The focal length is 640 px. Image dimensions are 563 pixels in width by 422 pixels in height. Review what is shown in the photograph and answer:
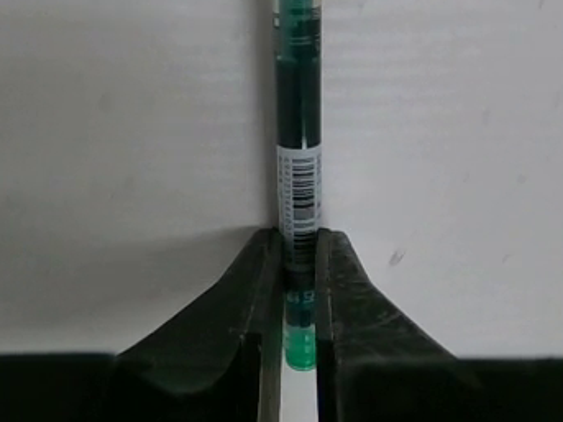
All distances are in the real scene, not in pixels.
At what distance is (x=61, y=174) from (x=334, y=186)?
0.059m

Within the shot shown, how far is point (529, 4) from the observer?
14.4cm

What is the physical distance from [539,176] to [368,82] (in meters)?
0.055

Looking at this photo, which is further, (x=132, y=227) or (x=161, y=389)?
(x=132, y=227)

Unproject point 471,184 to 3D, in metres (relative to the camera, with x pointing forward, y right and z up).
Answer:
(0.159, 0.048, 0.007)

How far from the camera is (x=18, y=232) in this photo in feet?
0.454

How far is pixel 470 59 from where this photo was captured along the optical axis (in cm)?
14.6

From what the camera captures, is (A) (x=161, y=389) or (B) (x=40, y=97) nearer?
(A) (x=161, y=389)

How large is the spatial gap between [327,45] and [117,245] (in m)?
0.063

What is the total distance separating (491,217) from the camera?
0.164 meters

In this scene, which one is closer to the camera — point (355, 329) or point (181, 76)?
point (355, 329)

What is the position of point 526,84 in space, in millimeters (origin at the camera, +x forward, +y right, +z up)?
(152, 60, 31)

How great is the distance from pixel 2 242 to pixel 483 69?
0.113 meters

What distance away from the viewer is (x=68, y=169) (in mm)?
136

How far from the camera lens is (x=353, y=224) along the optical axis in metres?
0.155

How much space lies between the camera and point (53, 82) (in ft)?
0.422

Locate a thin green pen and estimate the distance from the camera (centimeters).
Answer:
[296, 97], 12.9 centimeters

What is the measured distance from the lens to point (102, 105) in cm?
13.2
